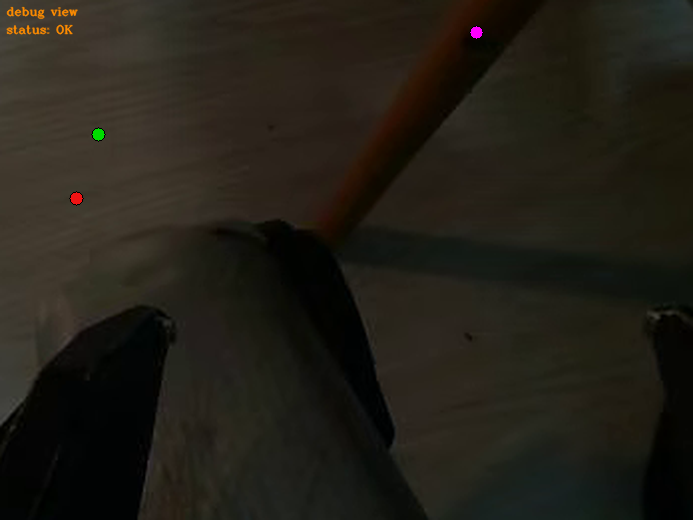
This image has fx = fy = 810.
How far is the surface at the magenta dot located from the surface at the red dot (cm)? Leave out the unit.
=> 25.8
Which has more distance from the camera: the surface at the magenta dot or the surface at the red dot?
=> surface at the red dot
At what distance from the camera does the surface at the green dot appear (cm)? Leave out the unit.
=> 43.7
